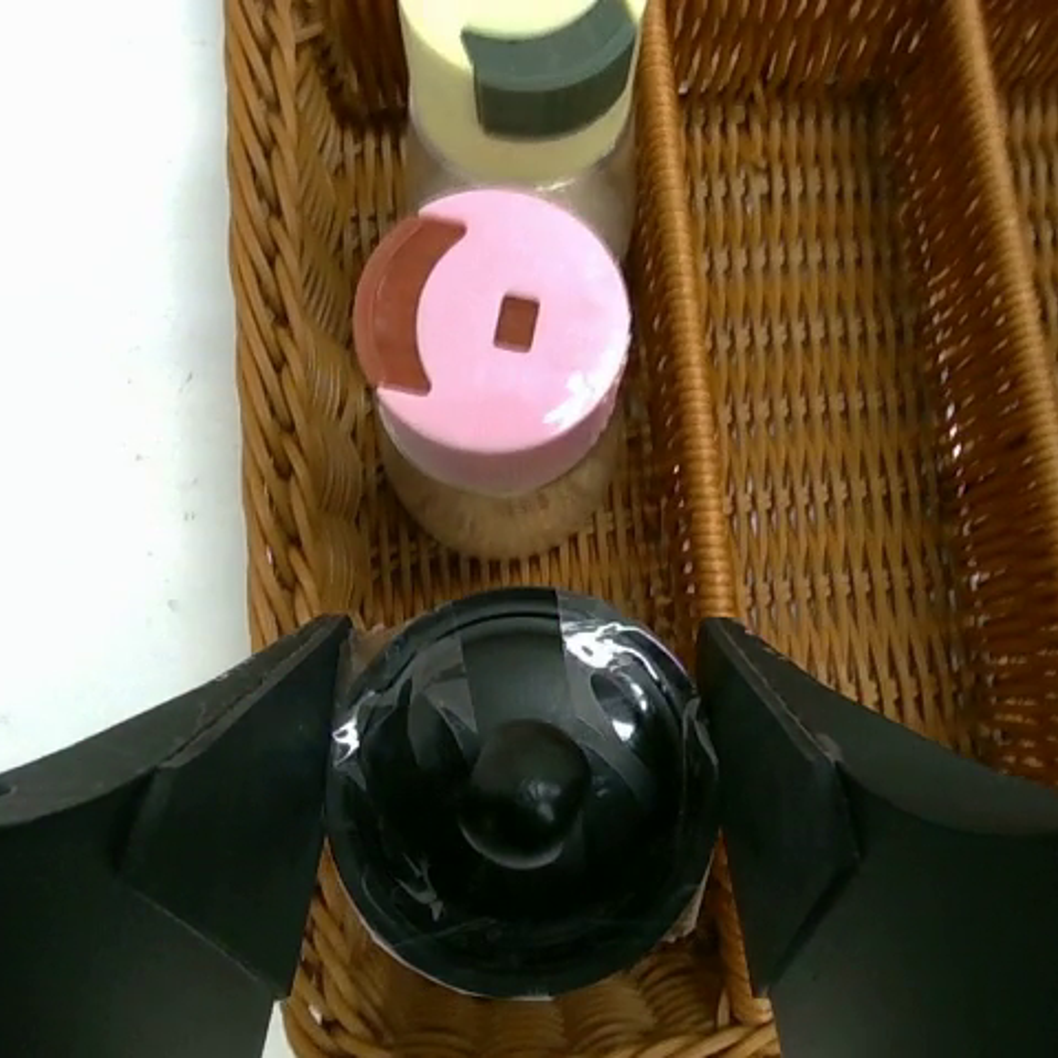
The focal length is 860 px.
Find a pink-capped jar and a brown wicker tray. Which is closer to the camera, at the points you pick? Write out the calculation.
Pink-capped jar: at (492, 318), depth: about 14.4 cm
Brown wicker tray: at (924, 210), depth: about 25.0 cm
Compare the depths: 14.4 < 25.0
Closer: pink-capped jar
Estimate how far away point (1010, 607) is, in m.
0.225
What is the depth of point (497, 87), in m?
0.152
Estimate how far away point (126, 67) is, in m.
0.272
